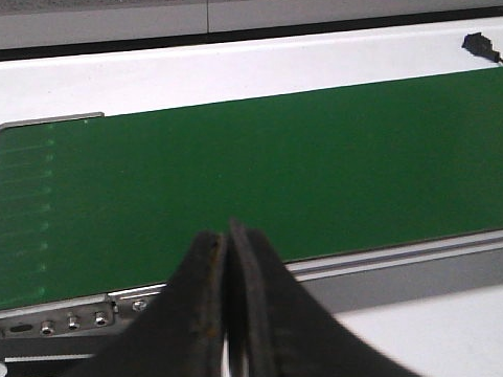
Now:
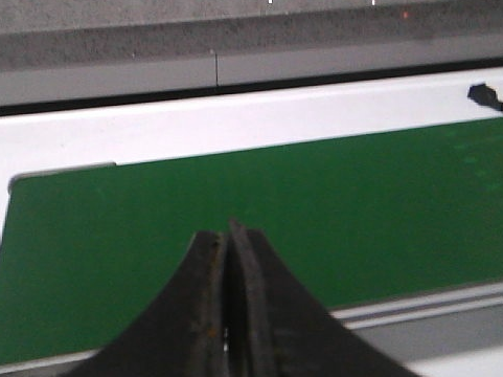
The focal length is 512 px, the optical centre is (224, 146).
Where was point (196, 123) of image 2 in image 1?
[186, 72]
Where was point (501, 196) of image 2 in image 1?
[493, 147]
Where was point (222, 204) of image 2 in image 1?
[213, 155]
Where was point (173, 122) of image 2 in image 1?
[163, 71]
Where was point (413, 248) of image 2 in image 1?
[403, 199]
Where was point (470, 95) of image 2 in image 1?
[464, 45]
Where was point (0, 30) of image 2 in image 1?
out of view
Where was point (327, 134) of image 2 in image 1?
[320, 85]
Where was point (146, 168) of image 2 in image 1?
[136, 117]
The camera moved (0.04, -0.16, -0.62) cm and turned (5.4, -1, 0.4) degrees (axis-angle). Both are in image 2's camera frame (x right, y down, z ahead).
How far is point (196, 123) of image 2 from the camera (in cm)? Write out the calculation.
Match in image 1: (186, 72)
Lens distortion: small
Corrected for the turn = (186, 72) rotated by (-5.4, 1, -0.4) degrees = (195, 121)
Shift in y = 121 - 123 = -2 px, too small to triangulate
Depth ≈ 55.5 cm
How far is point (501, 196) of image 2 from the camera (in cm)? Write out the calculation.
Match in image 1: (493, 147)
Lens distortion: small
Corrected for the turn = (493, 147) rotated by (-5.4, 1, -0.4) degrees = (506, 194)
Shift in x = 506 - 501 = 5 px, too small to triangulate
Depth ≈ 36.2 cm
